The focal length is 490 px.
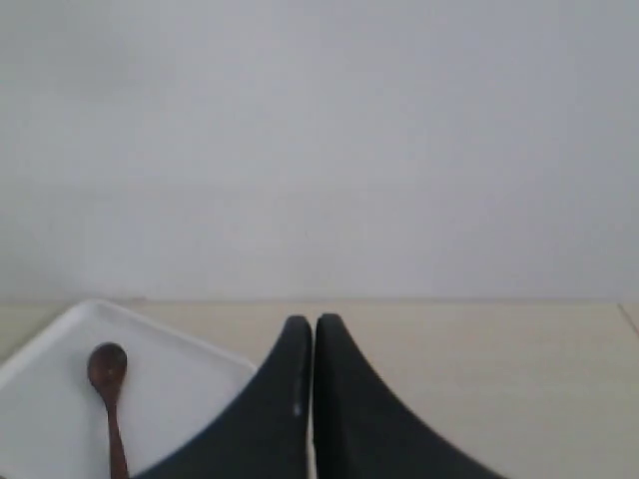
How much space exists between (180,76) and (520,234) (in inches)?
15.66

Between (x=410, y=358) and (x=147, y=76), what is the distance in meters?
0.40

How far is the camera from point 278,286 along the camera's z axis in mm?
604

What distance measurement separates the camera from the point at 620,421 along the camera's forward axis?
0.49 meters

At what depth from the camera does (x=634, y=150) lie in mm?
496

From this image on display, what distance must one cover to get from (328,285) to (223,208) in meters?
0.16

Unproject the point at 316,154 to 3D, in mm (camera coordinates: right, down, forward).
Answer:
(-1, -66, 498)

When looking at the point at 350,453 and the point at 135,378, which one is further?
the point at 135,378

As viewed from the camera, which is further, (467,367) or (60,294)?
(60,294)

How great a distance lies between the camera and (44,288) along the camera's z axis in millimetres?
606

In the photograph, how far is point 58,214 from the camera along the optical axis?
1.781 ft

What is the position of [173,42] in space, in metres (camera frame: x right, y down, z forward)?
(-0.126, -0.155, 0.434)

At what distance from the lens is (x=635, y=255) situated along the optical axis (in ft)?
1.89

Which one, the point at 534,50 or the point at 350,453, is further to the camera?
the point at 534,50

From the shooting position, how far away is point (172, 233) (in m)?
0.56

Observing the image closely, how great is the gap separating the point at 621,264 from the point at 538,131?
0.22 metres

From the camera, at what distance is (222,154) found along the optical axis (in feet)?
1.64
